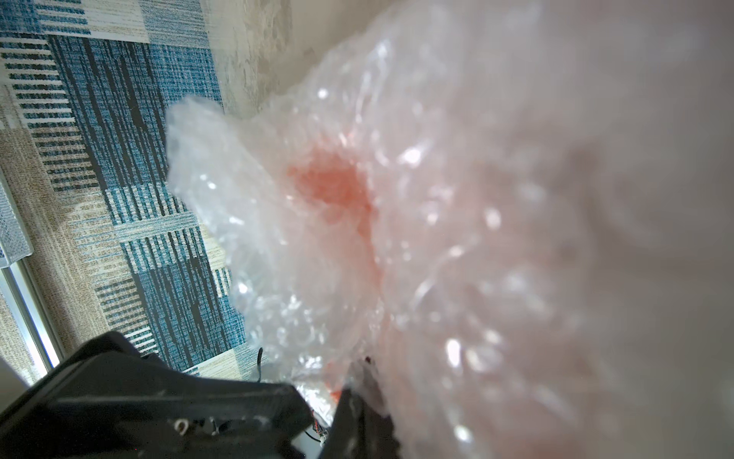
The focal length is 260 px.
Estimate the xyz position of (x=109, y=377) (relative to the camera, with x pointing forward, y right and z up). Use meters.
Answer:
(0.088, -0.087, -0.048)

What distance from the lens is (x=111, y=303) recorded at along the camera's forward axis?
0.549m

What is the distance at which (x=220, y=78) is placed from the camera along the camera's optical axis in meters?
0.490

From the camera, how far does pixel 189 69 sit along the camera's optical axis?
0.563 metres

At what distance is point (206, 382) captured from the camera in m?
0.090

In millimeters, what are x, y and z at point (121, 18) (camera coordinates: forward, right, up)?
(496, -466, 375)

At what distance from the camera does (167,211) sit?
577mm

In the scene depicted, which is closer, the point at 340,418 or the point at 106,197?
the point at 340,418

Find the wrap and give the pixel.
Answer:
[437,238]

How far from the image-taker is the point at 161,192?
56.7 centimetres

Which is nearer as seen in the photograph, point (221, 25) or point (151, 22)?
point (221, 25)

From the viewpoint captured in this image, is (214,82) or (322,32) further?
(214,82)

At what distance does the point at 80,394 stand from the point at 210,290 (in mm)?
646

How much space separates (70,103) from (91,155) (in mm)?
88

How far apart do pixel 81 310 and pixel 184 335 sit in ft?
0.645

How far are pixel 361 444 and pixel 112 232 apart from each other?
27.62 inches

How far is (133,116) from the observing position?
524 millimetres

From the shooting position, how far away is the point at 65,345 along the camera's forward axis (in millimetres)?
517
